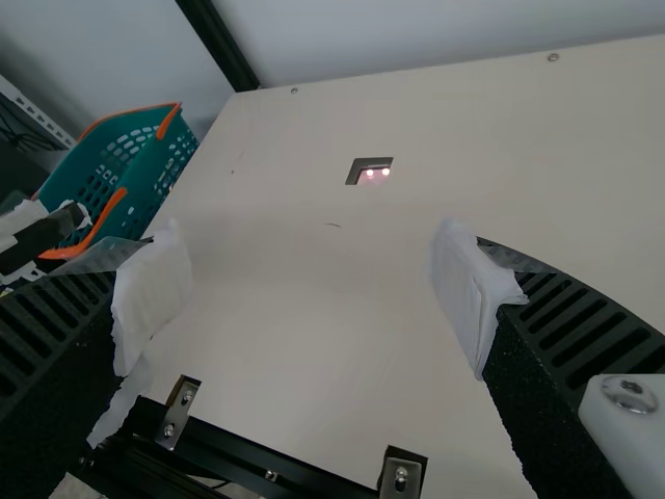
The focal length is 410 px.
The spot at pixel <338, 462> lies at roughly 387 mm from the camera.
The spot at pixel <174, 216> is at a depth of 702 mm.
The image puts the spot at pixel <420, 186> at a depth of 530 mm.
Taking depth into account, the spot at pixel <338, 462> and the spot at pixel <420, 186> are 336 mm apart.
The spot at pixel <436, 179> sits 526 mm from the camera.
